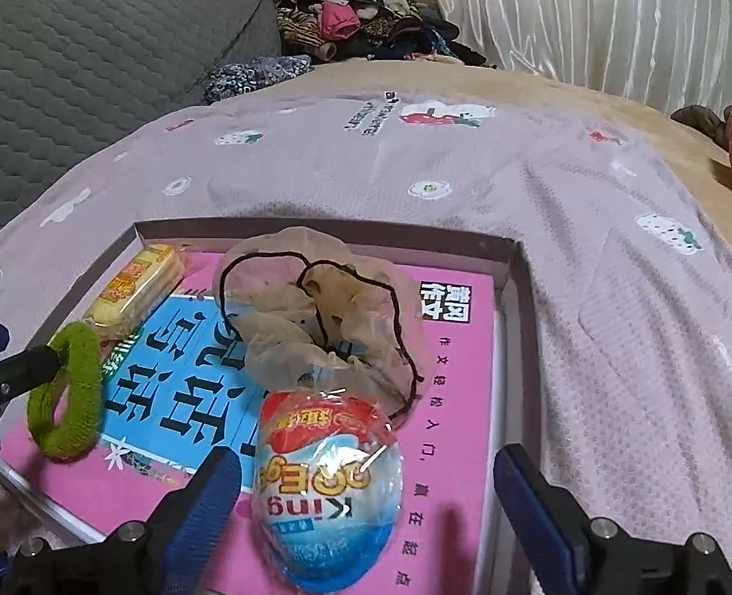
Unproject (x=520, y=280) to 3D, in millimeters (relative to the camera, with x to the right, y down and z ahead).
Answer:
(88, -11, 209)

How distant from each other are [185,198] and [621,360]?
1.304ft

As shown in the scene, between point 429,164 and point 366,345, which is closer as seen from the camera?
point 366,345

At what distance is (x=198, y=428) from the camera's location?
0.171 meters

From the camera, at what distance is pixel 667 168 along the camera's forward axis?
416 mm

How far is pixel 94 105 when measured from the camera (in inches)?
24.73

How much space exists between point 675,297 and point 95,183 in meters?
0.694

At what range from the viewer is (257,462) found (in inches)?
4.64

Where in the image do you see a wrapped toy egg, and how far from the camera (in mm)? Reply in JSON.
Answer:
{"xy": [327, 505], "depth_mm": 100}

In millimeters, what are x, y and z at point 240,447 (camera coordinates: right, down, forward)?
(-59, 69, 164)

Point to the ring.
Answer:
[66, 395]

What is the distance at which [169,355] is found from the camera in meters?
0.210

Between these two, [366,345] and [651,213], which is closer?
[366,345]

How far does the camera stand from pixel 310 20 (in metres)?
1.296

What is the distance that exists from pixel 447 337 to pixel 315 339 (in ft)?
0.246

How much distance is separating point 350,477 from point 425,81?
95.8 cm

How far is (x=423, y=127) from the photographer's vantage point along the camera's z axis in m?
0.473

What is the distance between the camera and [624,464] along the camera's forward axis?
0.138 metres
